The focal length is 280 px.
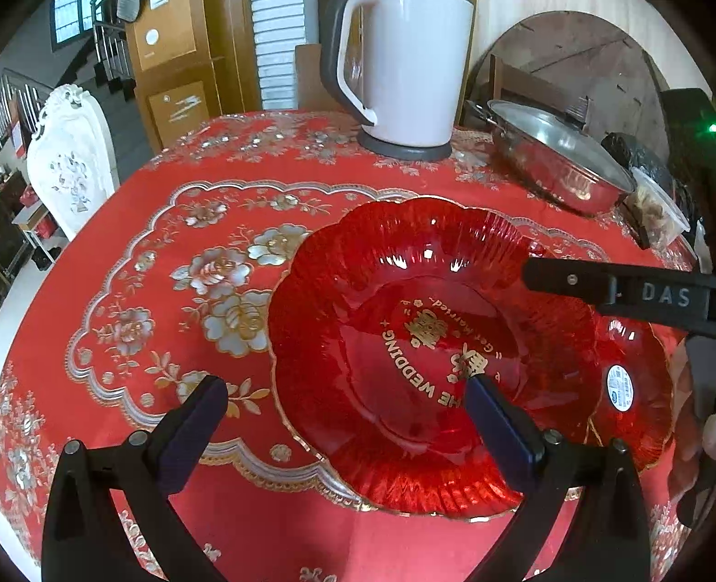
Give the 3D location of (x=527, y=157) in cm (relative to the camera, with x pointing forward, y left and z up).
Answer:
(28.6, -22.1, 17.2)

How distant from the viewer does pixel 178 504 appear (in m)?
0.105

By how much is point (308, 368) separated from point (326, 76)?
29.5cm

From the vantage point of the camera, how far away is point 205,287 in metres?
0.202

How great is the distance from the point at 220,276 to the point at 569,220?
40.9 cm

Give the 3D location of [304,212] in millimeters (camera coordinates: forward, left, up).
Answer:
(259, 51, 75)

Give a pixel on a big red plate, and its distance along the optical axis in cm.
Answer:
[433,357], 17.4 cm

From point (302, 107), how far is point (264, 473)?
0.995m

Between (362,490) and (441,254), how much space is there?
16.8 cm

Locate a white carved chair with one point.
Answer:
[70,165]

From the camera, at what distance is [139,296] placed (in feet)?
0.637

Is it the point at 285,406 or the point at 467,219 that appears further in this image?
the point at 467,219

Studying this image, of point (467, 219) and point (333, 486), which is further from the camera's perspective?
point (467, 219)

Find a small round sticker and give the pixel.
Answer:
(620,387)

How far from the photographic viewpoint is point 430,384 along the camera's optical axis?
0.163 m

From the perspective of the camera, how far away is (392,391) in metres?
0.160

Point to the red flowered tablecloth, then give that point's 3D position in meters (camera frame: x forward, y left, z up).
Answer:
(186, 279), at (0.207, 0.144, 0.010)

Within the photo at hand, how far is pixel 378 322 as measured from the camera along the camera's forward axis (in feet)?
0.613

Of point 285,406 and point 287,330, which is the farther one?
point 287,330

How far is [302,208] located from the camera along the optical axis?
0.864 ft

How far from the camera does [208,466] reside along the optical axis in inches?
4.88
